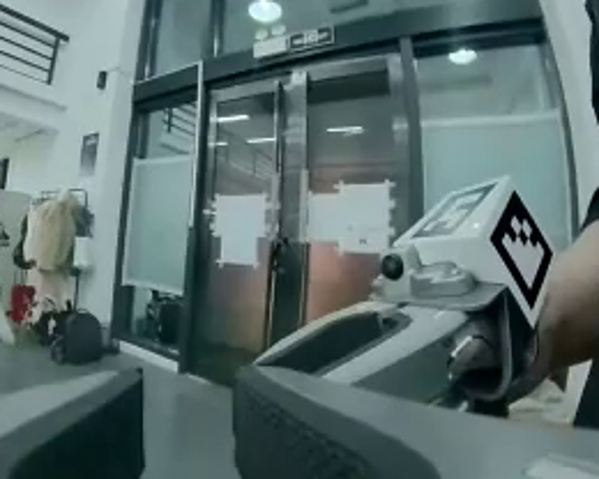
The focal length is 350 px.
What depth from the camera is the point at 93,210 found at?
2846 mm

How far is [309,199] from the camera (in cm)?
244.5

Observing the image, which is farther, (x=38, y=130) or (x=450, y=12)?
(x=38, y=130)

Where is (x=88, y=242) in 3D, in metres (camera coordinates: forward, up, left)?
(2.542, -0.060, 1.733)

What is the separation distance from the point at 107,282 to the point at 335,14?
3.112 metres

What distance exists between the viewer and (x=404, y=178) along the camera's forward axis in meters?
2.226

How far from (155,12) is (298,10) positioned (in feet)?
5.895

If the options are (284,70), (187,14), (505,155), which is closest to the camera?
(505,155)

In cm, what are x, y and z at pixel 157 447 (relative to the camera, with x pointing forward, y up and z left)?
(160.5, -112.6, 67.1)

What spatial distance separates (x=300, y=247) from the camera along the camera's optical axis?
2454 millimetres

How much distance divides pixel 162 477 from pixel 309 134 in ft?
7.386

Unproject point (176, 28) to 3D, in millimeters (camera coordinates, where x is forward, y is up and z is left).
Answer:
(3129, 2253, 1194)

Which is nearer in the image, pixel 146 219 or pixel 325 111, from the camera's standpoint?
pixel 325 111

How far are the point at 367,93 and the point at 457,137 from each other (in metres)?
0.646

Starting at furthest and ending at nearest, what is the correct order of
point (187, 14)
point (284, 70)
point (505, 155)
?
point (187, 14) → point (284, 70) → point (505, 155)

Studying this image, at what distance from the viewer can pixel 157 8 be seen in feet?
10.488

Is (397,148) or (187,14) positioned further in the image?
(187,14)

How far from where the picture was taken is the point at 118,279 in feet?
10.120

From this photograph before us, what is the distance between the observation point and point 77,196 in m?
2.707

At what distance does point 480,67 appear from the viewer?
211.0cm

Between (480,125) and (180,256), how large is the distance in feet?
7.962

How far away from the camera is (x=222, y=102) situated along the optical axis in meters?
2.745

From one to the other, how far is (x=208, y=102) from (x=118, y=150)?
1.062 meters
